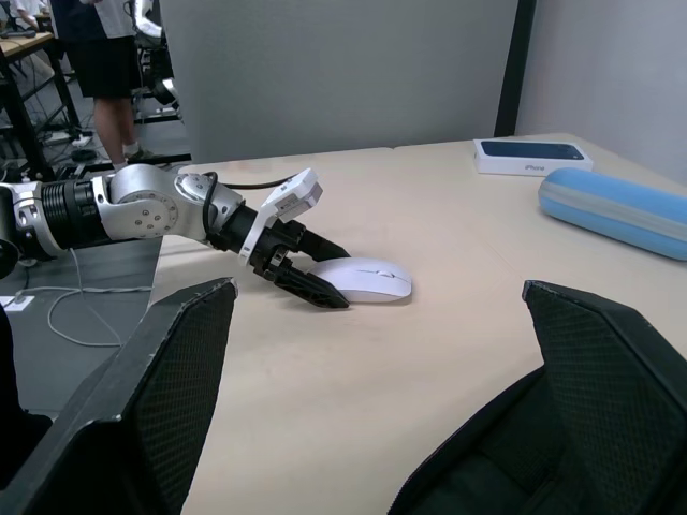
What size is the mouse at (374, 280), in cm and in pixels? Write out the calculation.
True size ≈ 8.9 cm
Opposite edges: (323, 280), (411, 280)
Apparent size = 411 - 323 = 88 px
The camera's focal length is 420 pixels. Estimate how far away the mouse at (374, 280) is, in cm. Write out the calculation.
Depth = focal length * true size / apparent size = 420 * 8.9 / 88 = 42.5 cm
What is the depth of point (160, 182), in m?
0.38
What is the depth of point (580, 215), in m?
0.52
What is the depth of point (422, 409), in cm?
30.4
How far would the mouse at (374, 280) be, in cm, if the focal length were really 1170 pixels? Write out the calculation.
Depth = focal length * true size / apparent size = 1170 * 8.9 / 88 = 118.3 cm
